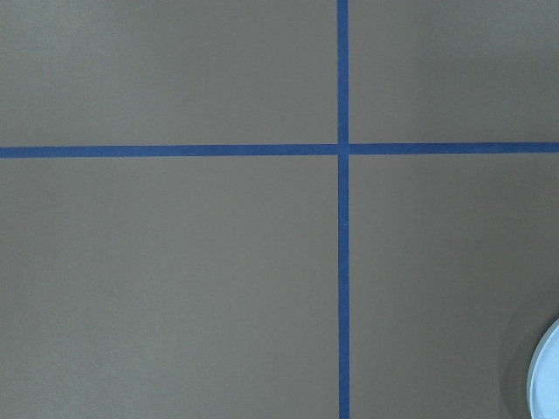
Q1. From the camera, how far is the pale blue plate (inches)? Tell me briefly.
A1. 14.4 inches, roughly.

